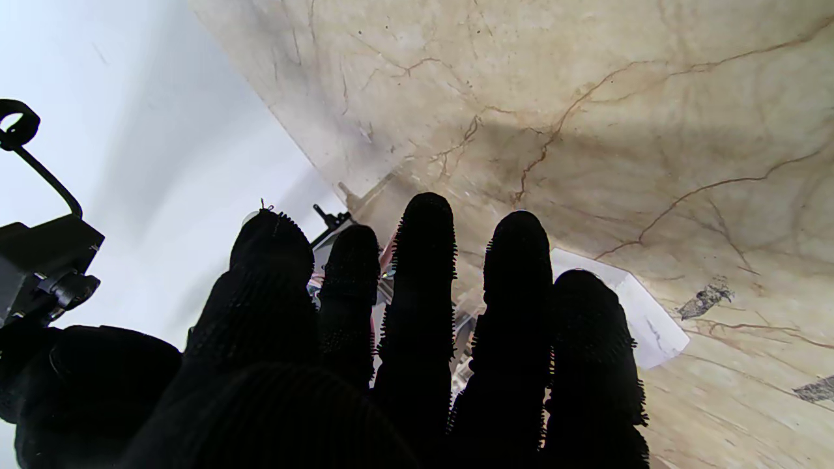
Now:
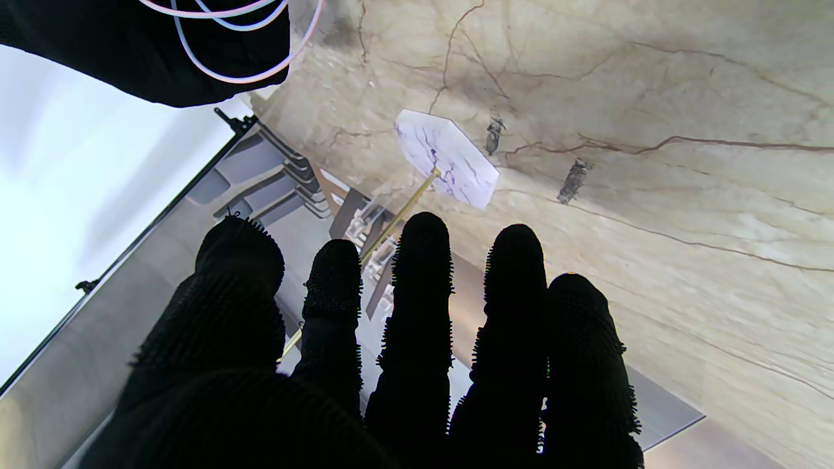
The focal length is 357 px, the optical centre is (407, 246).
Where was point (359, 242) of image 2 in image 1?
hidden
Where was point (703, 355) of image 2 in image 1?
out of view
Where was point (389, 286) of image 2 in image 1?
hidden
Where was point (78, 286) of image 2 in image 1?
hidden
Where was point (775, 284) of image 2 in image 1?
out of view
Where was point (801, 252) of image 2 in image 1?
out of view
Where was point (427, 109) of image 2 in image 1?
[593, 255]
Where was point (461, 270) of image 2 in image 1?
hidden
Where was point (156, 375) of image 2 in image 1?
on the gripper
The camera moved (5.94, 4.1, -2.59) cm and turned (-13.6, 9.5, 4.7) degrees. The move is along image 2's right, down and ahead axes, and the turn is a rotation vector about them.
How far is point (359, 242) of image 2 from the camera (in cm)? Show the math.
In image 1: hidden, so can't triangulate
Estimated depth ~ 72.6 cm
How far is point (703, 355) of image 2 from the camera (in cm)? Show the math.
In image 1: out of view, so can't triangulate
Estimated depth ~ 26.6 cm
